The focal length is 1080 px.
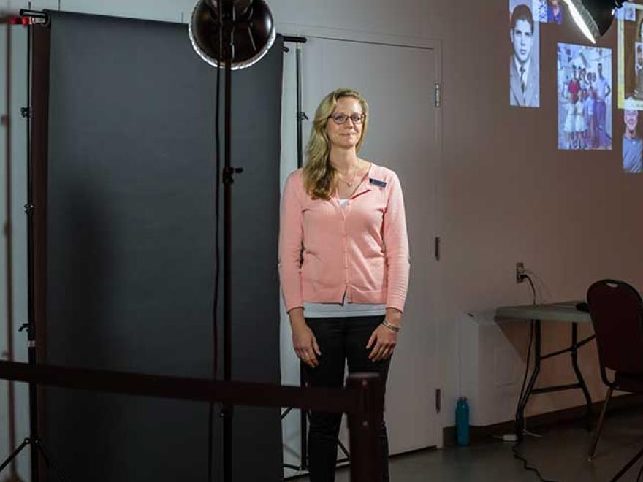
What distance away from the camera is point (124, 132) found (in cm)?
448

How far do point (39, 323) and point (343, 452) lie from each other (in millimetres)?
1622

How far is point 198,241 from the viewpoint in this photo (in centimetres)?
465

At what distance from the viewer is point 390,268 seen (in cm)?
393

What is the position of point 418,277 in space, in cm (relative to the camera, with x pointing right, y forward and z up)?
(51, 566, -19)

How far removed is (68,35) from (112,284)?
3.34 ft

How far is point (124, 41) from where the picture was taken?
14.6 ft

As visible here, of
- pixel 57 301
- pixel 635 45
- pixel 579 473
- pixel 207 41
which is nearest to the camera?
pixel 207 41

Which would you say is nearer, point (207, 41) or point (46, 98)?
point (207, 41)

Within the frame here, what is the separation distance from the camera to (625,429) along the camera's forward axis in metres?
6.24

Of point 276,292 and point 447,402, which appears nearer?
point 276,292

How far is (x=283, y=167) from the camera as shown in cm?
513

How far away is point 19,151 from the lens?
4367 mm

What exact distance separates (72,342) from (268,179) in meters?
1.13

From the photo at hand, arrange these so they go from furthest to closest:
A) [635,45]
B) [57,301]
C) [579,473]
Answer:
[635,45] > [579,473] > [57,301]

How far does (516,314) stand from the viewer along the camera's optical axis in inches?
233

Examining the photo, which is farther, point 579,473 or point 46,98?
point 579,473

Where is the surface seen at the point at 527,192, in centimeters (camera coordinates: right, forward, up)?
(121, 629, 29)

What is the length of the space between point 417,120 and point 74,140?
78.1 inches

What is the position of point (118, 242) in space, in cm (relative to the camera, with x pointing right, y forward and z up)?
(-84, 447, 0)

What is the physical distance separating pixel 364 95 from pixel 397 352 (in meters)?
1.33

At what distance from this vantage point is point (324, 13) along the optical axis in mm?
5240

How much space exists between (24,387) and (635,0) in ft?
15.6
